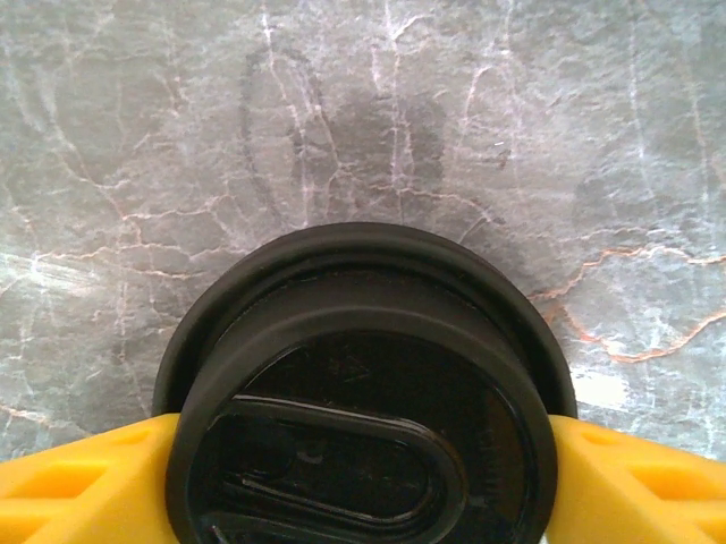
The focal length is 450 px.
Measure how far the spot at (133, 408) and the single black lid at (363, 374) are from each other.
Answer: 0.059 meters
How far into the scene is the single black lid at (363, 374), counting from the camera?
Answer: 0.073 meters
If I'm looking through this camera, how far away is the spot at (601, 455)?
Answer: 0.072 meters
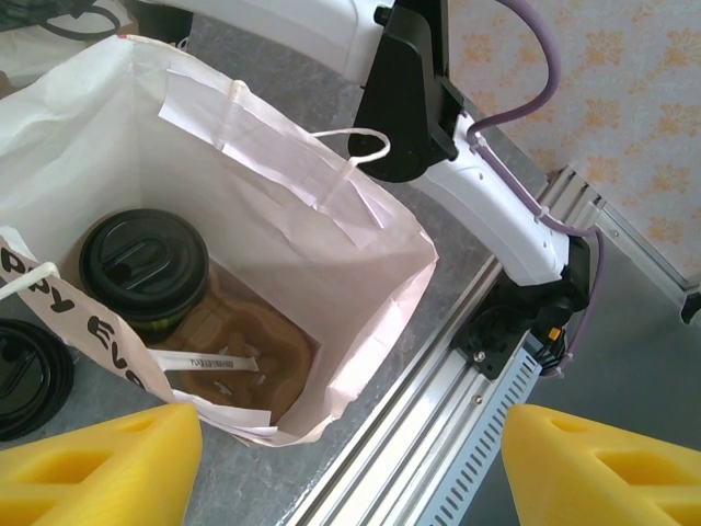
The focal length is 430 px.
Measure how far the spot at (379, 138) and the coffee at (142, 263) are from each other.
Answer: 0.193 meters
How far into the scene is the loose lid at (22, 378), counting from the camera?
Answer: 0.329 meters
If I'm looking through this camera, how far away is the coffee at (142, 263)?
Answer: 0.309 meters
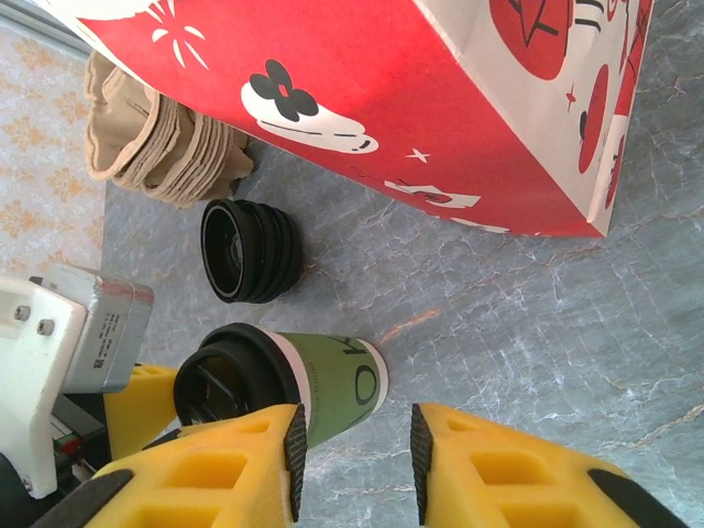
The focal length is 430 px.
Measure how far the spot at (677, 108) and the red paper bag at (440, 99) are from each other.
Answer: 0.214 meters
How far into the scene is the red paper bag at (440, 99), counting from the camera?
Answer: 0.092 meters
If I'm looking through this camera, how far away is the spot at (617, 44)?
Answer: 0.162 meters
